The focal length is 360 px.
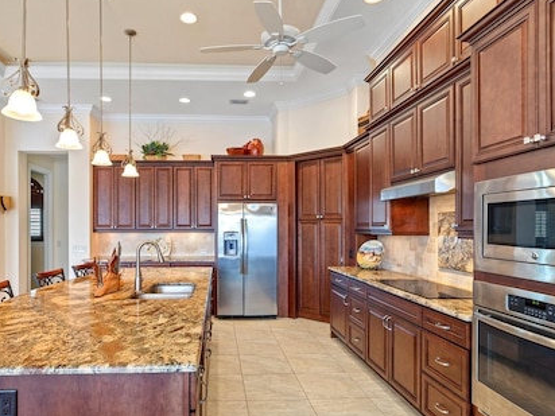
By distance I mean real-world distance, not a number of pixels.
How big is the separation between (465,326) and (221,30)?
11.1 ft

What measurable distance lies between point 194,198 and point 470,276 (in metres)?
3.85

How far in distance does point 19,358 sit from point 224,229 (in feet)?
13.2

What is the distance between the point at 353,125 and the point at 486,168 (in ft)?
9.72

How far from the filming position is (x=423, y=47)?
9.71ft

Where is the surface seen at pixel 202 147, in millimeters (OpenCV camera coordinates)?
(-1294, -1013, 5990)

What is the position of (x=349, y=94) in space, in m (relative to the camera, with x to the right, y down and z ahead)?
(0.91, -1.49, 5.02)

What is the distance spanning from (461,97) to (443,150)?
353mm

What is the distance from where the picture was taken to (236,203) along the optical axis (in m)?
5.19

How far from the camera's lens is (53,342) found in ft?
4.32

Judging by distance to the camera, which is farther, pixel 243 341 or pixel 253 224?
pixel 253 224

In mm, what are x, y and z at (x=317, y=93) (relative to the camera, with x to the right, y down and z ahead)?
(518, -1609, 5281)

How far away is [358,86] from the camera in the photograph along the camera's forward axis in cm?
479

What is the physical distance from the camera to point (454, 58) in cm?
260

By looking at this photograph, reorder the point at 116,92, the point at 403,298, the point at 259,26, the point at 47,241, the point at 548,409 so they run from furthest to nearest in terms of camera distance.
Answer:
1. the point at 47,241
2. the point at 116,92
3. the point at 259,26
4. the point at 403,298
5. the point at 548,409

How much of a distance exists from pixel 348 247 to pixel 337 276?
0.78 meters

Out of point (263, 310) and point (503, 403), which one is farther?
point (263, 310)

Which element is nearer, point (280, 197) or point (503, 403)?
point (503, 403)

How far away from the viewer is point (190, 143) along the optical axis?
5959 millimetres

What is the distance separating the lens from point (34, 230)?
21.4 feet

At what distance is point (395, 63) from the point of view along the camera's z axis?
338cm

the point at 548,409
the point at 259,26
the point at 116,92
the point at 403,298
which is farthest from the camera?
the point at 116,92

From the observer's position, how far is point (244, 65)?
4.46 metres
